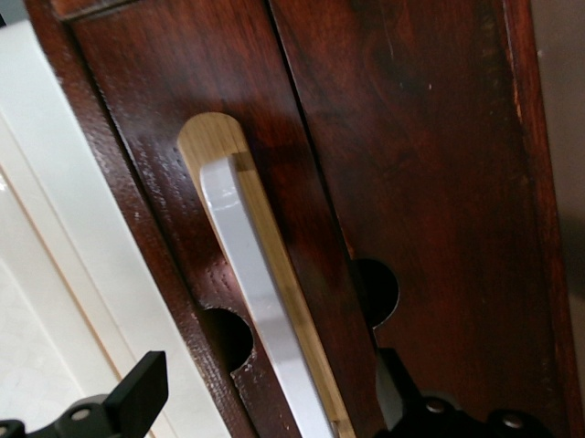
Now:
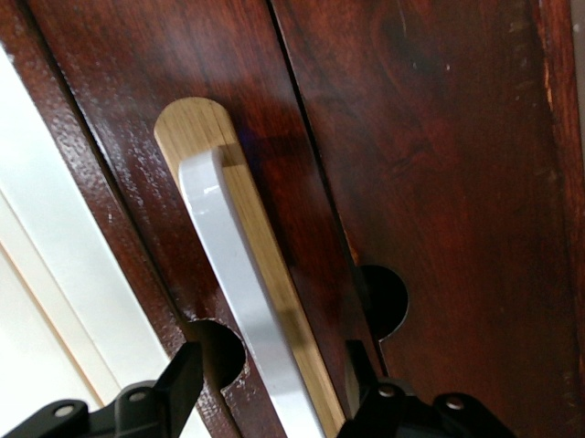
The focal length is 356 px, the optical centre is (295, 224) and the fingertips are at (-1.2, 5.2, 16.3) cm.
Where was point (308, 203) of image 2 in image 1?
[309, 203]
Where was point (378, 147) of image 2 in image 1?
[371, 155]
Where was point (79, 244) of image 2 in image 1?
[109, 239]
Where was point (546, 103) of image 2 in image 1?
[516, 117]
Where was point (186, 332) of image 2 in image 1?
[201, 319]
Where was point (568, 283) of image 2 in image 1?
[542, 276]
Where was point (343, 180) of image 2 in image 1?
[340, 183]
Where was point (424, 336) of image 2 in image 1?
[413, 324]
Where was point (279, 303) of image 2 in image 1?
[284, 293]
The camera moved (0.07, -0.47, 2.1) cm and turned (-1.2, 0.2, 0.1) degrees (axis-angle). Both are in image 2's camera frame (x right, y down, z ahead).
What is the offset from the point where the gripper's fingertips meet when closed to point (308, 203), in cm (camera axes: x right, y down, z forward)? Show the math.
Same point in image 1: (309, 203)
Lens distortion: small
Without the rotation = (309, 203) rotated by (1.2, -0.2, -0.1) degrees = (308, 195)
Parallax in y = 195 − 203 = -8 px, too small to triangulate
Depth by eye ≈ 14.8 cm
Right of the camera = (x − centre x) × depth / focal length = (308 − 295) × 14.8 / 356 = 0.5 cm
Down from the camera = (y − centre y) × depth / focal length = (203 − 224) × 14.8 / 356 = -0.9 cm
From the fingertips = (right, down, depth) − fingertips = (0.5, -0.9, 14.8) − (-1.2, 5.2, 16.3) = (1.7, -6.1, -1.5) cm
Is that point where the fingertips would close? no
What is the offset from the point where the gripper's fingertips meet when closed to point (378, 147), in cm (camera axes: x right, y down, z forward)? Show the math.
Same point in image 1: (371, 155)
Lens distortion: small
Without the rotation = (371, 155) rotated by (1.2, -0.2, -0.1) degrees = (370, 147)
Parallax in x = 370 − 378 = -8 px, too small to triangulate
Depth by eye ≈ 14.4 cm
Right of the camera = (x − centre x) × depth / focal length = (378 − 295) × 14.4 / 356 = 3.4 cm
Down from the camera = (y − centre y) × depth / focal length = (147 − 224) × 14.4 / 356 = -3.1 cm
From the fingertips = (right, down, depth) − fingertips = (3.4, -3.1, 14.4) − (-1.2, 5.2, 16.3) = (4.6, -8.3, -1.9) cm
Is that point where the fingertips would close? no
